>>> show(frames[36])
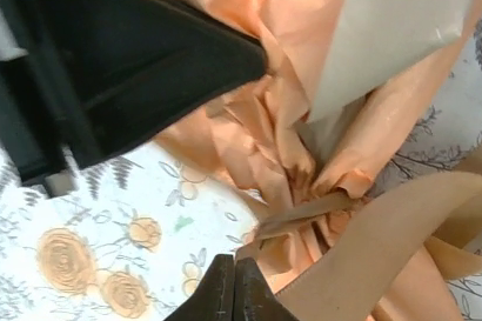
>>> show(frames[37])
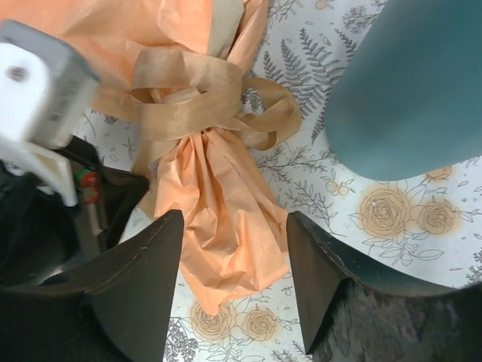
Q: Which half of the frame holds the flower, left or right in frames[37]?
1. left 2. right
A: 2. right
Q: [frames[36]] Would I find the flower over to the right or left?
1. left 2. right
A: 1. left
